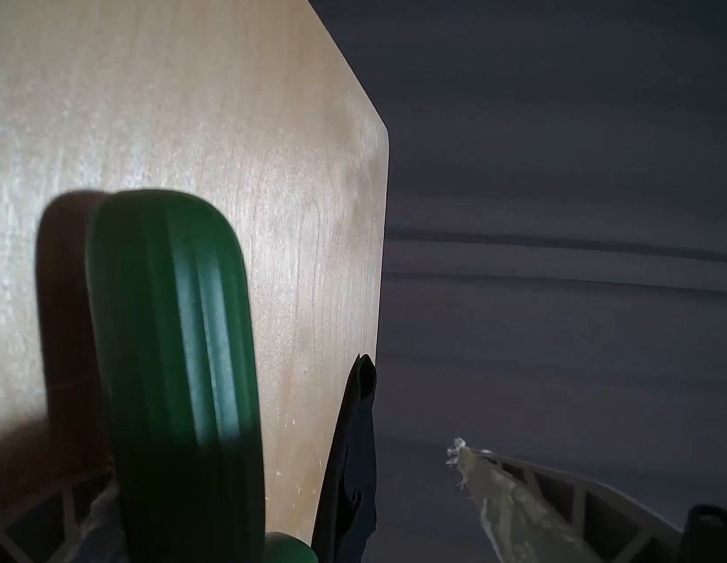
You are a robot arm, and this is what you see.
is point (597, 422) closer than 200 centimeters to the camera yes
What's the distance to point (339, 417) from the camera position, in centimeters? about 28.4 centimeters
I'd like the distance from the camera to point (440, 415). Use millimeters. about 993 millimeters
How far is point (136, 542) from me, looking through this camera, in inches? about 2.8 inches
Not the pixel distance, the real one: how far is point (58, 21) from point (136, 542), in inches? about 4.1 inches
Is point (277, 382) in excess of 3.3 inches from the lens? yes
